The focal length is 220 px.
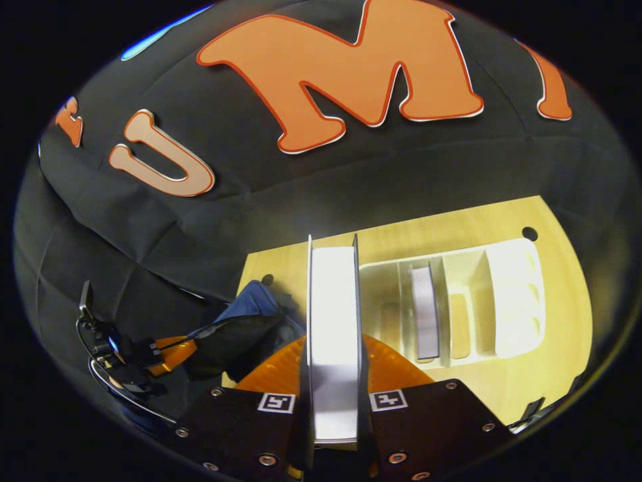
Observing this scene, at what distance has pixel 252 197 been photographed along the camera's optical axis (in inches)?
19.84

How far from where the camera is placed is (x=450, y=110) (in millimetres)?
244

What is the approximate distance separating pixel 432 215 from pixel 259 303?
58.3 cm

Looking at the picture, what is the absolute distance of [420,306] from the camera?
26.8 centimetres

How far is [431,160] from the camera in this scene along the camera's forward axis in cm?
36.9

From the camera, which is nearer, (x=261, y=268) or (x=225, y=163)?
(x=225, y=163)

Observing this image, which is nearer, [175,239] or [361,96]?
[361,96]

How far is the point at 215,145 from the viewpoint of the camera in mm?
338

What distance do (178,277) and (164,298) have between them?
0.410 feet

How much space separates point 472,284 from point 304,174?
469mm

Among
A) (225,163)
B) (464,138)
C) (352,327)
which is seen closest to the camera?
(352,327)

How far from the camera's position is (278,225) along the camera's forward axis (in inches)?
25.28

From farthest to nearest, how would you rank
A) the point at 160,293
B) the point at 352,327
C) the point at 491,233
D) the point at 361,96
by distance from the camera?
the point at 160,293
the point at 491,233
the point at 361,96
the point at 352,327

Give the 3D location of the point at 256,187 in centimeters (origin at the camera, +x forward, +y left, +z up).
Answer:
(46.2, 14.7, 13.9)

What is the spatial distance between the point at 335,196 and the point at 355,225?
0.17 metres

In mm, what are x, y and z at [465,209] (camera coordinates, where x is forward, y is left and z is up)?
(552, -440, 114)

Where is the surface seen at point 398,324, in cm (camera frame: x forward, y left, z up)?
(46.4, -18.8, -22.8)

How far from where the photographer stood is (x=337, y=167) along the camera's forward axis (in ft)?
1.33

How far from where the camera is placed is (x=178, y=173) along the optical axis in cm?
39.5

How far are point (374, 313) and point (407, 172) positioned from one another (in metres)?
0.39

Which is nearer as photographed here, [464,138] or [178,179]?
[464,138]

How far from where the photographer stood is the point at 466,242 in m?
0.50

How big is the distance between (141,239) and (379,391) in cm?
82.4
